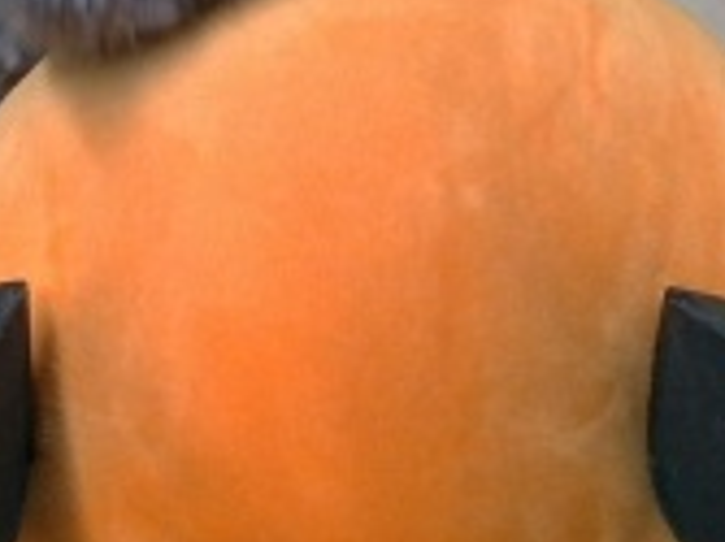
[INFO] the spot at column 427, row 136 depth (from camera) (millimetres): 92
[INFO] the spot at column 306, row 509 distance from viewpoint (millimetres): 86
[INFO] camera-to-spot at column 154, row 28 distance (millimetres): 93
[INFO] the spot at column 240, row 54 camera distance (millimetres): 90
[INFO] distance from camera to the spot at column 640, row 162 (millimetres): 101
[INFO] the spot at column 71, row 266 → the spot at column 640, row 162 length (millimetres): 59
